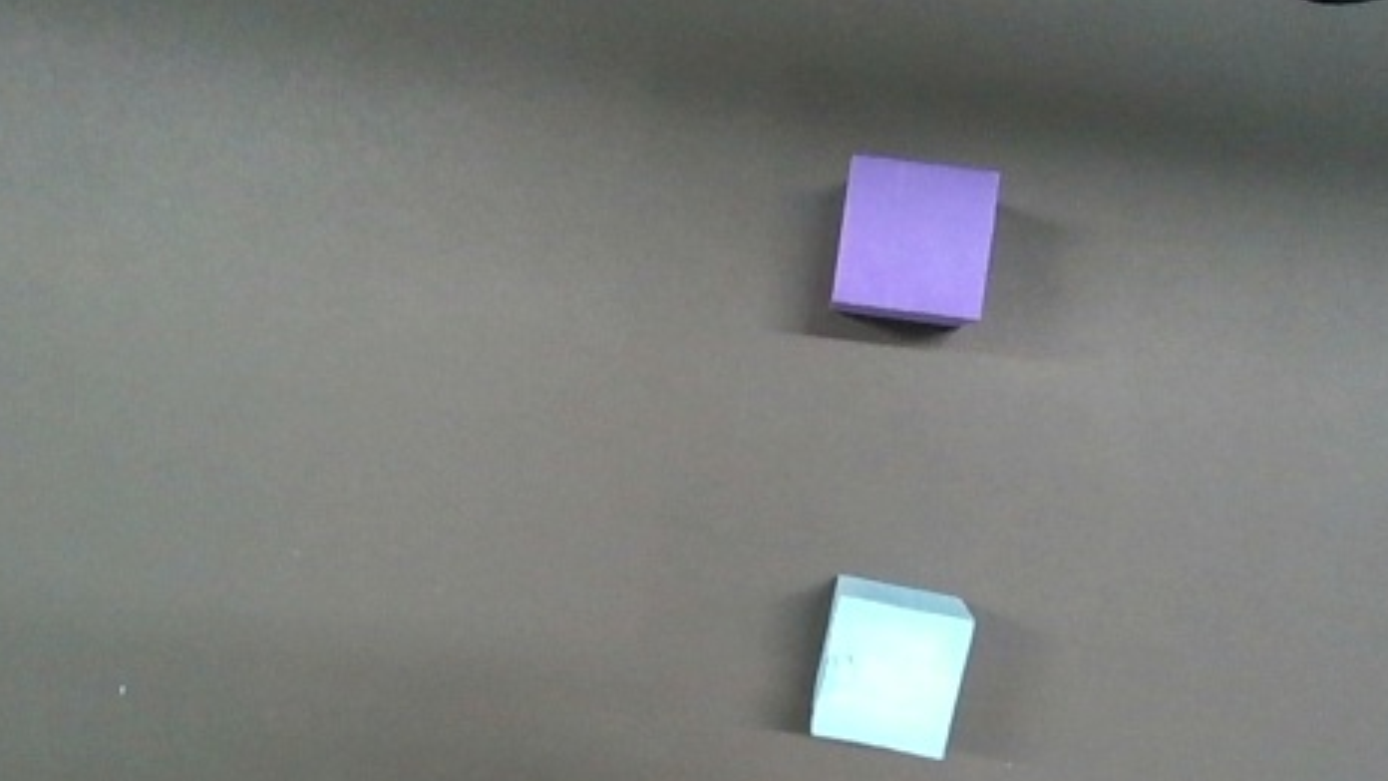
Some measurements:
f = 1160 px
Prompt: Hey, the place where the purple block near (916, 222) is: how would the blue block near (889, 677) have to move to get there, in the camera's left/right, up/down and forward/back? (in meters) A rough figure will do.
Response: 0.01 to the right, 0.18 up, 0.02 back

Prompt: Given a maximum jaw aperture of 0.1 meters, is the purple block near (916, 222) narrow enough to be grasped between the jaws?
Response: yep

